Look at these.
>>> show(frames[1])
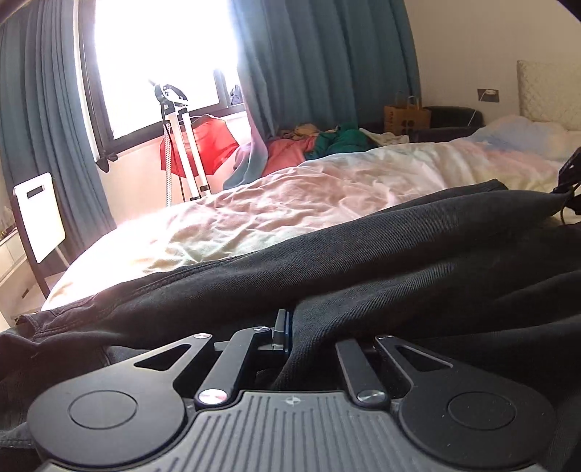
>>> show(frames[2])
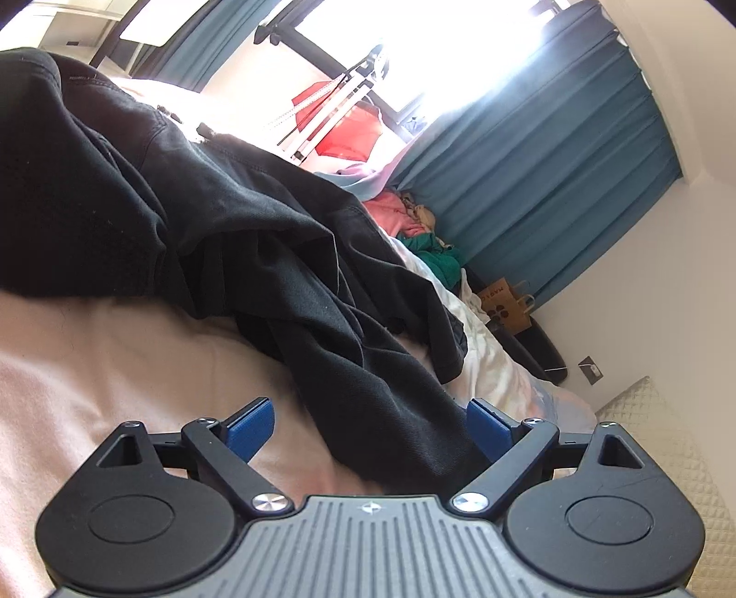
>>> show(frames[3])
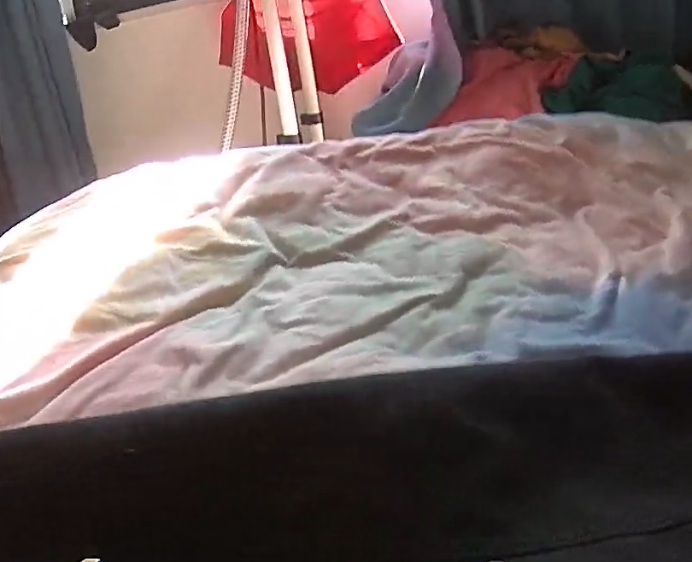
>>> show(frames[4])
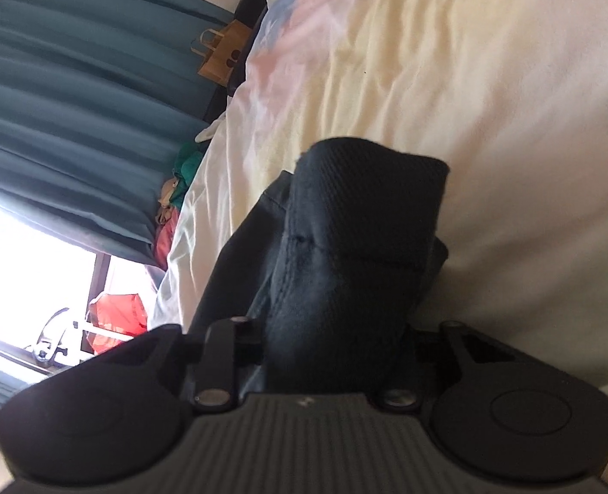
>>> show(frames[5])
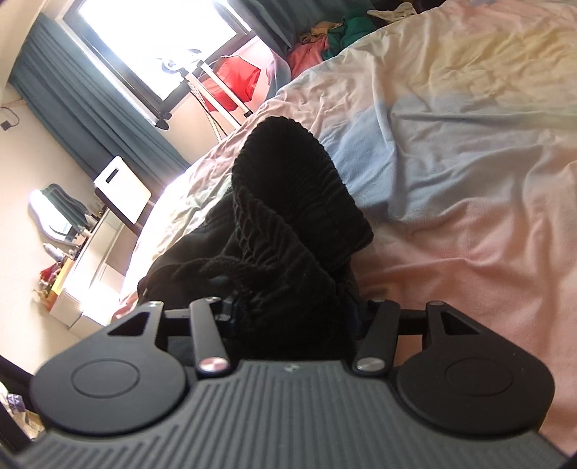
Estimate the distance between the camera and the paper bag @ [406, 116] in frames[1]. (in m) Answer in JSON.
{"result_m": 1.53}
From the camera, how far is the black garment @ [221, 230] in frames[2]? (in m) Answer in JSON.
{"result_m": 0.22}
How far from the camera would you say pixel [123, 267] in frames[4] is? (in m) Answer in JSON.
{"result_m": 1.42}
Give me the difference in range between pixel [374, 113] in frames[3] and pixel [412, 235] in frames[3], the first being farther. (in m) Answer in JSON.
{"result_m": 0.95}
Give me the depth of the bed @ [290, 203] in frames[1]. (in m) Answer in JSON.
{"result_m": 0.47}
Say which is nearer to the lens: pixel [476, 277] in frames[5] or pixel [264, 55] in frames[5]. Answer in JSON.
{"result": "pixel [476, 277] in frames[5]"}
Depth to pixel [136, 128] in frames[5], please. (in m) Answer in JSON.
{"result_m": 1.65}
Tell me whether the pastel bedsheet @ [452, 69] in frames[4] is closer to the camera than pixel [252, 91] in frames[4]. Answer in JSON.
{"result": true}
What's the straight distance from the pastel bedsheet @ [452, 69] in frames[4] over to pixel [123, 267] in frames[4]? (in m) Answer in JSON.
{"result_m": 1.63}
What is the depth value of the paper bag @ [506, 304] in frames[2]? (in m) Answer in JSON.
{"result_m": 1.87}
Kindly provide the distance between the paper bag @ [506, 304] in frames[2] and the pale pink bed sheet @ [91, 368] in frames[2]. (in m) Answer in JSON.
{"result_m": 1.96}
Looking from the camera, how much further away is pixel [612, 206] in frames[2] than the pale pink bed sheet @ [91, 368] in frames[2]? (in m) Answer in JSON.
{"result_m": 1.63}
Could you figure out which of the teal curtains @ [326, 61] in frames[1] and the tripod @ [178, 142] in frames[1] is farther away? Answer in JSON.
{"result": "teal curtains"}
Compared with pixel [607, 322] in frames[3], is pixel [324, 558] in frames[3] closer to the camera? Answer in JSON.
{"result": true}
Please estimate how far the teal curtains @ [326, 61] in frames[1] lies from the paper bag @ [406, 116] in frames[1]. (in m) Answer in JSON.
{"result_m": 0.65}
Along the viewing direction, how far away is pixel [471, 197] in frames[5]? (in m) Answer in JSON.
{"result_m": 0.20}
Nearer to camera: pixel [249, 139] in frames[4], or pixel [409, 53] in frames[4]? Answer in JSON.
{"result": "pixel [409, 53] in frames[4]"}
